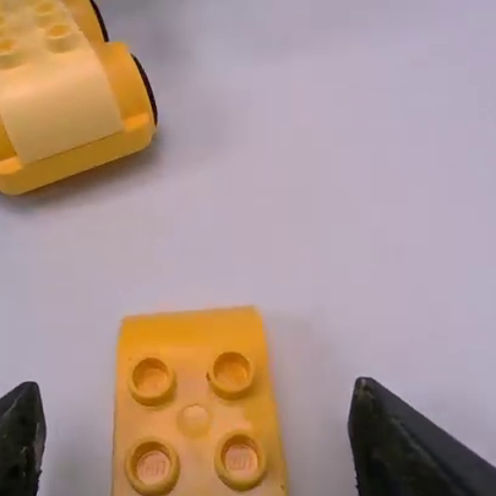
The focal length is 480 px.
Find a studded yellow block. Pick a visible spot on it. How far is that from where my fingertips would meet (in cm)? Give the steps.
Where the fingertips would meet: pixel (198, 407), depth ≈ 9.5 cm
Studded yellow block: pixel (197, 454), depth ≈ 9.1 cm
Ahead = object depth - fingertip depth = 9.1 - 9.5 = -0.4 cm
Right of the fingertips ≈ 0.0 cm
Down from the fingertips ≈ 0.8 cm
Distance = √(ahead² + right² + down²) = √((-0.4)² + 0.0² + 0.8²) = 0.9 cm
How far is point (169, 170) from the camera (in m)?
0.167
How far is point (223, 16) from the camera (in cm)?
22.9
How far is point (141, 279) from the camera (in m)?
0.140
